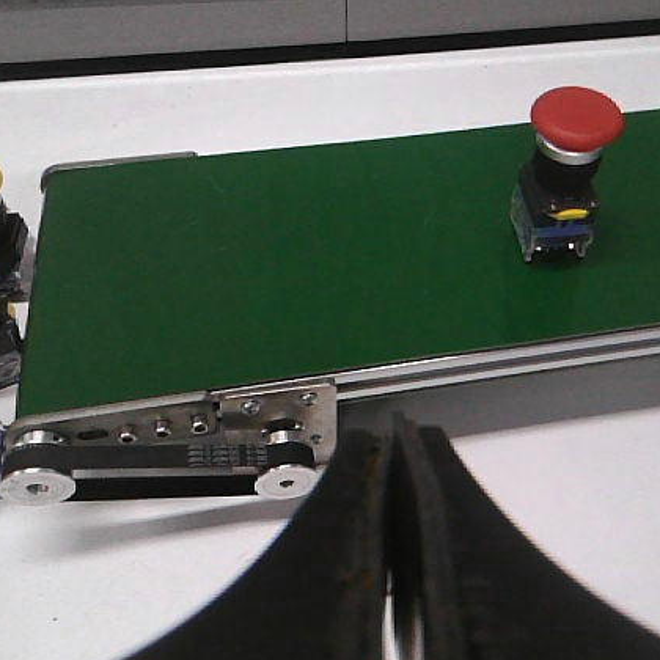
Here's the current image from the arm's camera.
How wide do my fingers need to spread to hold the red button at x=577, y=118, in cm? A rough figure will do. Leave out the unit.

4

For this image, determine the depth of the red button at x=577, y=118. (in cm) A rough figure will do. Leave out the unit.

31

